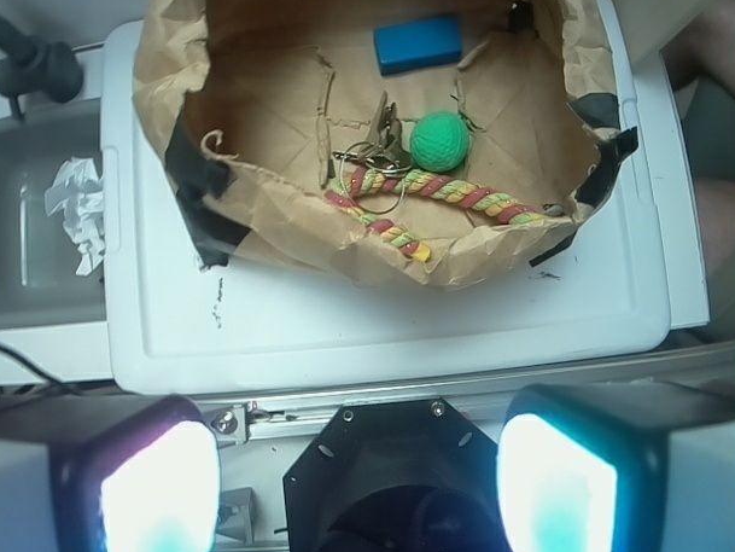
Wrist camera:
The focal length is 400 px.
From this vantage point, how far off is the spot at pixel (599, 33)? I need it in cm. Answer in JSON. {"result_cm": 19.0}
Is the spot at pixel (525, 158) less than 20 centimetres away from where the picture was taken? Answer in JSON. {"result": false}
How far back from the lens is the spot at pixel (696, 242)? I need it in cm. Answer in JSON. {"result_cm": 29.4}
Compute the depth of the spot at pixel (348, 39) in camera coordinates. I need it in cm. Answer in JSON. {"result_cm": 29.7}
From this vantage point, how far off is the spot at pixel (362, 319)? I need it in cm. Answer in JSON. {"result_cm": 27.9}
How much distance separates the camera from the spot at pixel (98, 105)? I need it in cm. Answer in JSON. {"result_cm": 29.6}
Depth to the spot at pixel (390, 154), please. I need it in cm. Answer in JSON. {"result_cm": 27.9}
